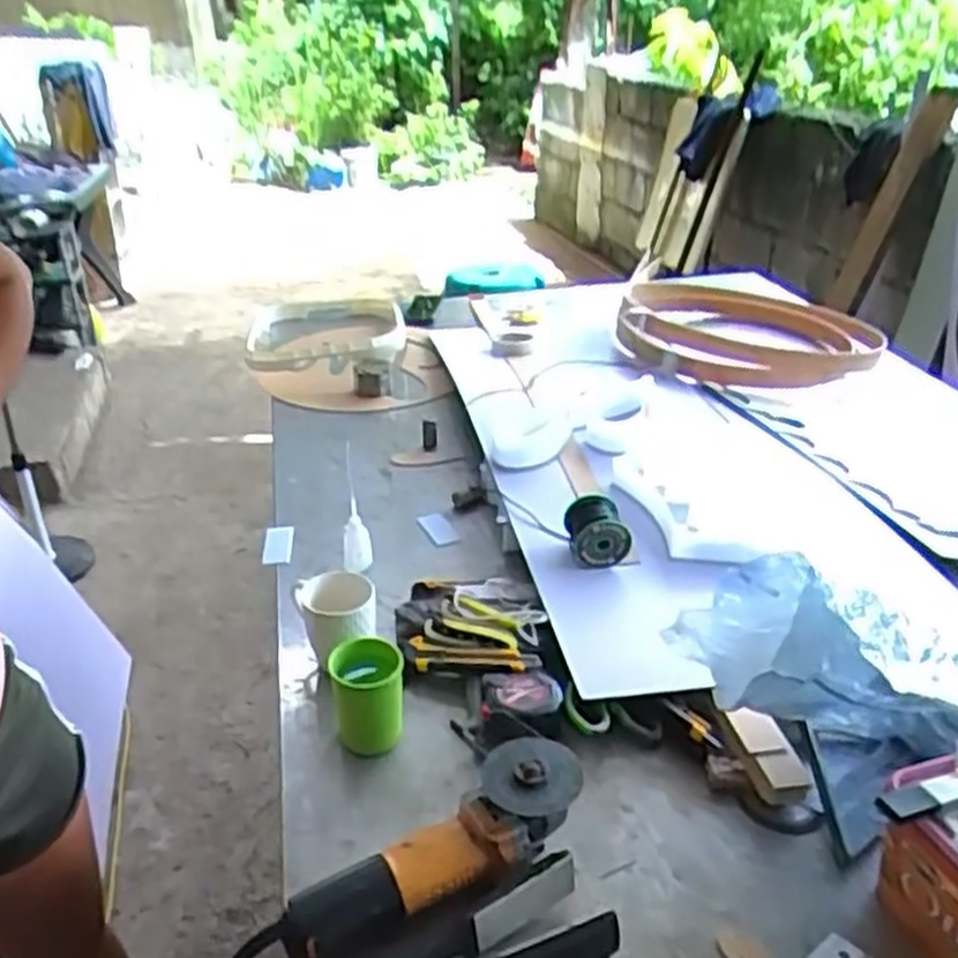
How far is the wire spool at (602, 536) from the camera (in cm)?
113.8
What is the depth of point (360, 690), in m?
0.91
